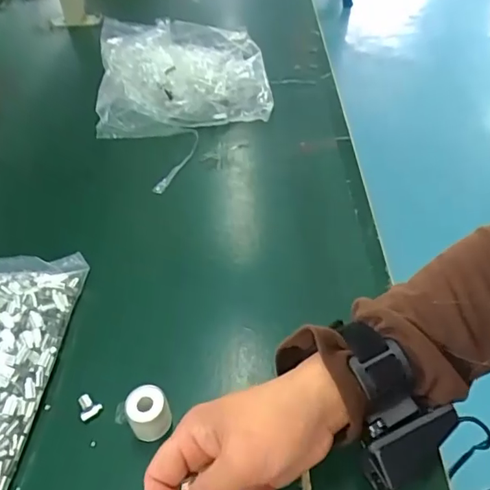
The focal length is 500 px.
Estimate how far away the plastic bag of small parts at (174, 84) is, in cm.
70.5
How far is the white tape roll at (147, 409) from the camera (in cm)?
37.2
